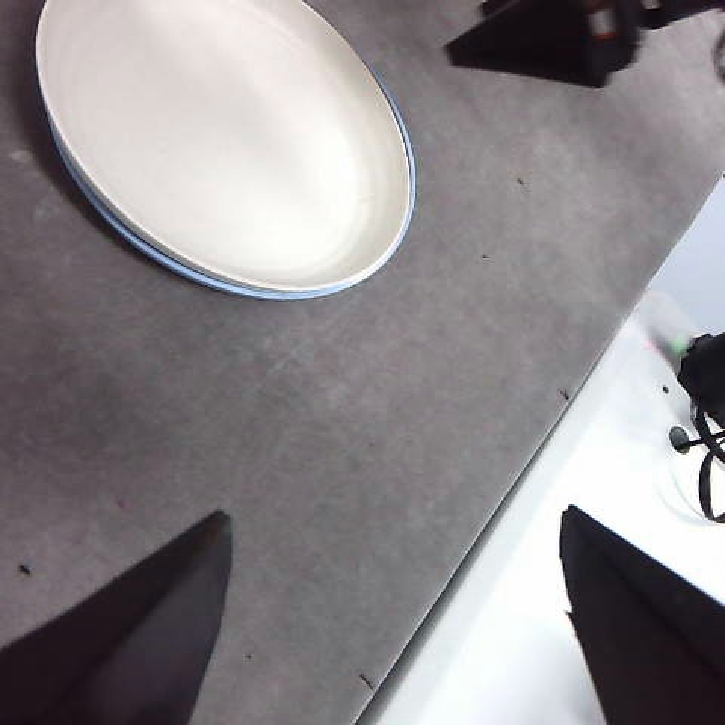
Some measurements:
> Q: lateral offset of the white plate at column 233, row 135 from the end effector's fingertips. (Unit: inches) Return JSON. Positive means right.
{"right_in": -3.6}
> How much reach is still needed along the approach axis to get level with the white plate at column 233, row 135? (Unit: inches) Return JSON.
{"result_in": 11.7}
